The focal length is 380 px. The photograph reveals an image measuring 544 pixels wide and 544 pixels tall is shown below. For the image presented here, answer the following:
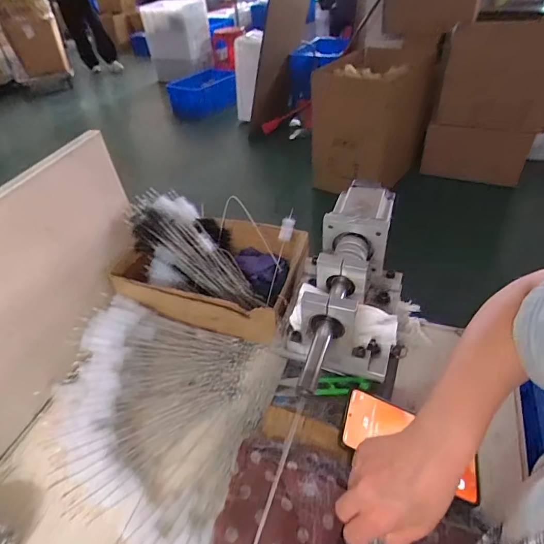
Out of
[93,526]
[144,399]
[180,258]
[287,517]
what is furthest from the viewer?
[180,258]

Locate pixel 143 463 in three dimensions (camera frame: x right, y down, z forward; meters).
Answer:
(-0.154, 0.230, 0.460)

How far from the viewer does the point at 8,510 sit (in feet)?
1.45

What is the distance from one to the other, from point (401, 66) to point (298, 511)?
2331 mm

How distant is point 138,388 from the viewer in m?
0.52

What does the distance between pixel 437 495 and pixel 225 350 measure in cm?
34.1

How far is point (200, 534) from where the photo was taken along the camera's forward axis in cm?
40.9

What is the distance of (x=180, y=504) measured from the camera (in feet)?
1.42

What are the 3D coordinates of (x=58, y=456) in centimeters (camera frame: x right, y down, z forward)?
(-24.7, 21.2, 44.3)

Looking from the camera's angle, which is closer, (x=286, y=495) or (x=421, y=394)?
(x=286, y=495)

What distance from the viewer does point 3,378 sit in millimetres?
505

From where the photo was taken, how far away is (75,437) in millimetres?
460

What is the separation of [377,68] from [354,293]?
6.506 feet

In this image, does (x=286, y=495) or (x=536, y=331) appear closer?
(x=536, y=331)

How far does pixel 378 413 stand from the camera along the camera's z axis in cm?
45.3

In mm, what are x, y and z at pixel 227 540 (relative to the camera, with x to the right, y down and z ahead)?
(-40, 244, 350)

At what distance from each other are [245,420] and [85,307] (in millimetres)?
297

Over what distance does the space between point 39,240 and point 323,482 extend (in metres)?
0.46

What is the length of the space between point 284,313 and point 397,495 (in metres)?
0.27

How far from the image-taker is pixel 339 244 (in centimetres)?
51.2

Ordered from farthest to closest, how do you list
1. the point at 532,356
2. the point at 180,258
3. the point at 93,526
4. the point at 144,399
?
1. the point at 180,258
2. the point at 144,399
3. the point at 93,526
4. the point at 532,356

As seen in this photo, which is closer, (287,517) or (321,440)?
(287,517)

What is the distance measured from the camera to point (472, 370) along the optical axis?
0.37 meters
